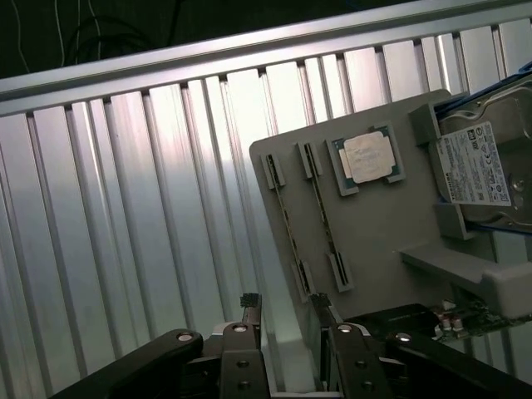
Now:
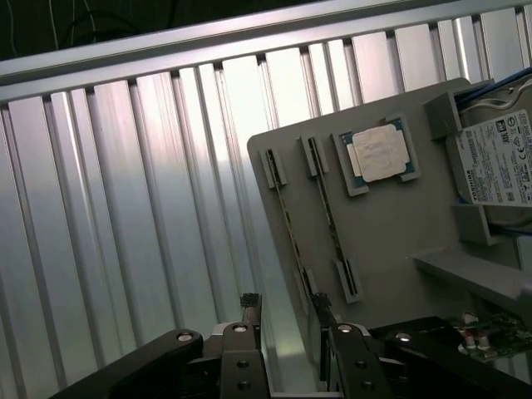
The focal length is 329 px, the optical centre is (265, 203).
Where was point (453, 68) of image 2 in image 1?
[435, 80]
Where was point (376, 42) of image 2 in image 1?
[365, 57]
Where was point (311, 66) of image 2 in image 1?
[307, 78]
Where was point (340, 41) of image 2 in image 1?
[333, 55]
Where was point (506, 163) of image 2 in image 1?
[476, 167]
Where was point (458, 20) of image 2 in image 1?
[440, 37]
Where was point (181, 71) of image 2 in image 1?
[189, 82]
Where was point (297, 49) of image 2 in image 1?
[294, 63]
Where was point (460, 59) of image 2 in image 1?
[442, 71]
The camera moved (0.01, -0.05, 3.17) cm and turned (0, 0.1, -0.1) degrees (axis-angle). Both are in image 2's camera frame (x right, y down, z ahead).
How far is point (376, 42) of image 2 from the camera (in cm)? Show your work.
Same point in image 1: (365, 57)
Lens distortion: small
Corrected for the turn = (365, 57) rotated by (0, -0.1, 0.1) degrees = (365, 57)
Parallax in y = 57 - 42 = 15 px
Pixels from centre = 57 - 203 = -146 px
Depth = (focal length * move down - pixels from centre * move ahead) / parallax = (329 * (-0.05) - (-146) * 3.17) / 15 = (-16.45 - (-462.82)) / 15 = 446.37 / 15 = 29.8 cm
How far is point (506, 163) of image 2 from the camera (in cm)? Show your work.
Same point in image 1: (476, 167)
Lens distortion: small
Corrected for the turn = (476, 167) rotated by (0, -0.1, 0.1) degrees = (475, 167)
Parallax in x = 475 - 506 = -31 px
Pixels from centre = 475 - 265 = 210 px
Depth = (focal length * move right - pixels from centre * move ahead) / parallax = (329 * 0.01 - 210 * 3.17) / (-31) = (3.29 - 665.7) / (-31) = -662.41 / (-31) = 21.4 cm
